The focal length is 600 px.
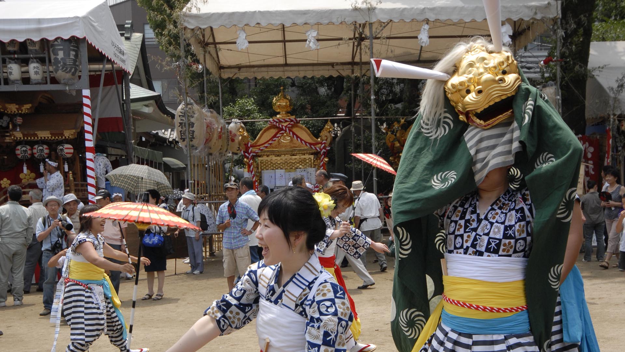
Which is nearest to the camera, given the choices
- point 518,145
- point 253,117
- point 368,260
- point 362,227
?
point 518,145

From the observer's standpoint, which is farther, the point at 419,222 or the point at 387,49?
the point at 387,49

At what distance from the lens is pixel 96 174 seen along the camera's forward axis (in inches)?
533

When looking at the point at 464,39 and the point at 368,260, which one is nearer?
the point at 464,39

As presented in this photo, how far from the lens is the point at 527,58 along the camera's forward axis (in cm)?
1688

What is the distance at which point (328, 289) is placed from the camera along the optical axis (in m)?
2.03

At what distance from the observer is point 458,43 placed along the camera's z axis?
2.80m

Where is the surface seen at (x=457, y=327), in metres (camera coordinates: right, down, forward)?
(0.58, 0.60, 2.40)

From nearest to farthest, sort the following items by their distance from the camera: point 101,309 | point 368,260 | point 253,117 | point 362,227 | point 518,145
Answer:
point 518,145 → point 101,309 → point 362,227 → point 368,260 → point 253,117

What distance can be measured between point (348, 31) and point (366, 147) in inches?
151

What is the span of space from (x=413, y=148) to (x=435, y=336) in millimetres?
801

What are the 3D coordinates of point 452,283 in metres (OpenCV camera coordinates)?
(0.57, 0.44, 2.46)

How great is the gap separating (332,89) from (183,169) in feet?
31.8

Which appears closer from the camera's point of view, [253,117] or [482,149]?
[482,149]

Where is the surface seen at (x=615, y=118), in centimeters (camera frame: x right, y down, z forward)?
(623, -119, 1240)

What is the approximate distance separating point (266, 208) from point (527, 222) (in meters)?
1.04

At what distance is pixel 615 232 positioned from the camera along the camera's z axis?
10.2 metres

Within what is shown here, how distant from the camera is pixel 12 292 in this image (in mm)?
9258

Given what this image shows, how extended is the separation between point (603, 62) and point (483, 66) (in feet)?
41.0

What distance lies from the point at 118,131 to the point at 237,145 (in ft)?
9.85

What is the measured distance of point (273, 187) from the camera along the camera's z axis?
13602mm

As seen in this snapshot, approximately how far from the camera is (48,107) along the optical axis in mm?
13930

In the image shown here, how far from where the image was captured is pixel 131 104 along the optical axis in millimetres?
17125
